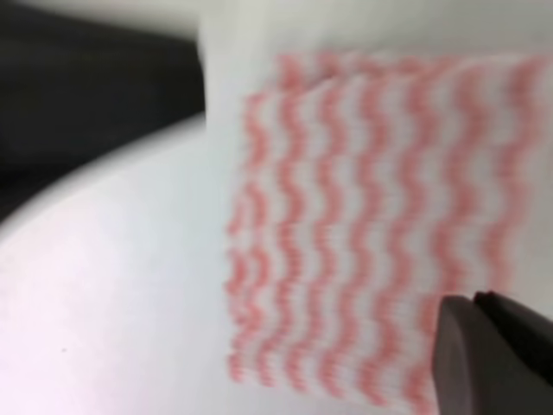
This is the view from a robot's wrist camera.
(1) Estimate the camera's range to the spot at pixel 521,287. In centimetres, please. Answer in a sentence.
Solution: The depth of the spot at pixel 521,287 is 17cm.
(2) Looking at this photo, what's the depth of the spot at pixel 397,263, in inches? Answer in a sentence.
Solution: The range from the camera to the spot at pixel 397,263 is 8in.
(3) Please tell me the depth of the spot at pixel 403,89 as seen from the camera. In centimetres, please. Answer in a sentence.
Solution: The camera is separated from the spot at pixel 403,89 by 18cm.
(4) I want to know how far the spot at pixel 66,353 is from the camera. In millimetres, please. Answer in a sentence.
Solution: The distance from the camera to the spot at pixel 66,353 is 302mm.
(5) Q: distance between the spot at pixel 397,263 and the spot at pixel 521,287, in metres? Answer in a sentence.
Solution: Between the spot at pixel 397,263 and the spot at pixel 521,287, the distance is 0.04m.
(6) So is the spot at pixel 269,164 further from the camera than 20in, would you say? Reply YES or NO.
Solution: NO
